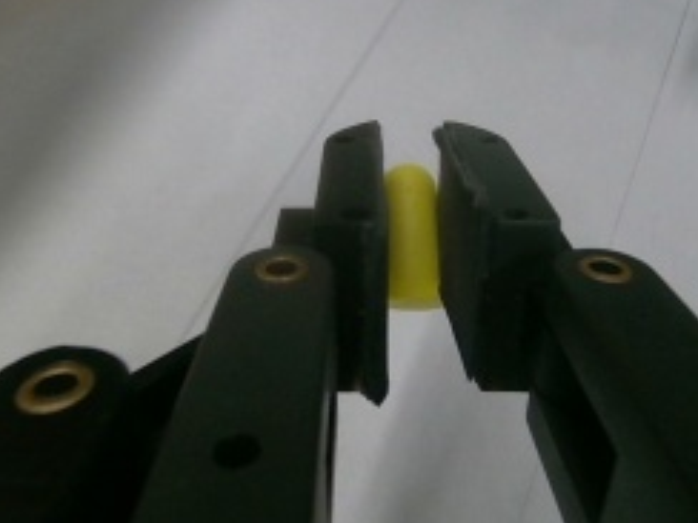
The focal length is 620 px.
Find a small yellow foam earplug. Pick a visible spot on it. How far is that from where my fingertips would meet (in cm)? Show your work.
Where the fingertips would meet: pixel (393, 205), depth ≈ 10.8 cm
Small yellow foam earplug: pixel (410, 181), depth ≈ 10.6 cm
Forward = object depth - fingertip depth = 10.6 - 10.8 = -0.2 cm
Right of the fingertips ≈ 0.3 cm
Down from the fingertips ≈ -0.4 cm
Distance = sqrt(forward^2 + right^2 + down^2) = sqrt((-0.2)^2 + 0.3^2 + (-0.4)^2) = 0.5 cm
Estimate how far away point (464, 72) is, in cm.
20.5
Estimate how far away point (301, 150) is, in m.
0.188
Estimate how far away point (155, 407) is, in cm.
7.2
